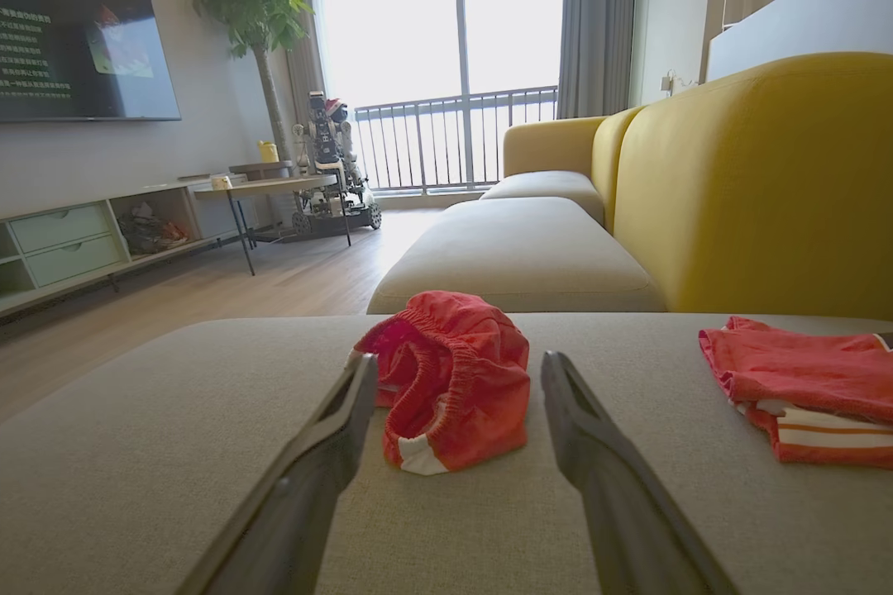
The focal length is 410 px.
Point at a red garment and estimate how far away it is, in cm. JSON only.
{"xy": [450, 345], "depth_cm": 28.8}
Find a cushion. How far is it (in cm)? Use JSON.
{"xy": [516, 250], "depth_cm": 93.1}
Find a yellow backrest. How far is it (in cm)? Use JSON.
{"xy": [785, 168], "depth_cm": 56.1}
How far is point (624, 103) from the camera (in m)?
3.41
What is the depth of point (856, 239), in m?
0.55
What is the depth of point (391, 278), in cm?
85.1
